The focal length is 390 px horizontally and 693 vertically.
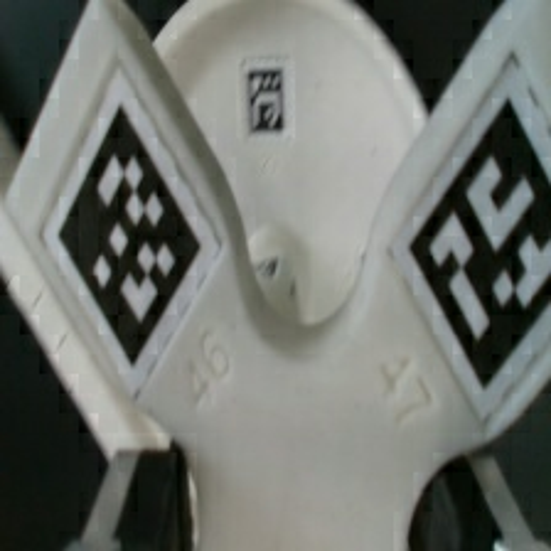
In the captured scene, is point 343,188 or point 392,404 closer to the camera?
point 392,404

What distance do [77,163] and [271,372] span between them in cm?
4.1

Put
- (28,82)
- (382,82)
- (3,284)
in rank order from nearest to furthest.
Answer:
(382,82) → (28,82) → (3,284)

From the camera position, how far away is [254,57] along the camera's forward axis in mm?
217

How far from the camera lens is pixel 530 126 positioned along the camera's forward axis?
0.061 m

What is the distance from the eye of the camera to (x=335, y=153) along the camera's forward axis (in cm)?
22.1

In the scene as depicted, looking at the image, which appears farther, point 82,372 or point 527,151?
point 82,372

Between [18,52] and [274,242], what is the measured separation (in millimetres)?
169

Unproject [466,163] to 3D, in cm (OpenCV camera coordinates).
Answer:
(3.0, -1.0, 6.2)

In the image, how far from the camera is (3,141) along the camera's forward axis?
0.788 ft

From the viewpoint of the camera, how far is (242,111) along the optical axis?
0.223m

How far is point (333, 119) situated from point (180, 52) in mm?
86

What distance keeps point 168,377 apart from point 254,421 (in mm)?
17

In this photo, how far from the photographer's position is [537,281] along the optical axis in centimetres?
6.5

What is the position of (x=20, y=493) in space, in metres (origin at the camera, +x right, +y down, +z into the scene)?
(-0.200, 0.097, 0.300)

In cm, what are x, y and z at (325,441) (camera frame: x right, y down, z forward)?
(0.9, 1.9, 7.7)

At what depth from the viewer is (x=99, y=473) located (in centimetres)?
28.5

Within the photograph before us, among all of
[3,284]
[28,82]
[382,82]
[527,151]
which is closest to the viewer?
[527,151]

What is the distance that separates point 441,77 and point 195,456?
185 millimetres

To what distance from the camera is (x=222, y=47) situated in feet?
0.709

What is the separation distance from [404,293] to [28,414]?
0.305 metres

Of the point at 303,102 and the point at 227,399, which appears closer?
the point at 227,399

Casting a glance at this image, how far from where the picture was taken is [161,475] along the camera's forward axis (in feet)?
0.250
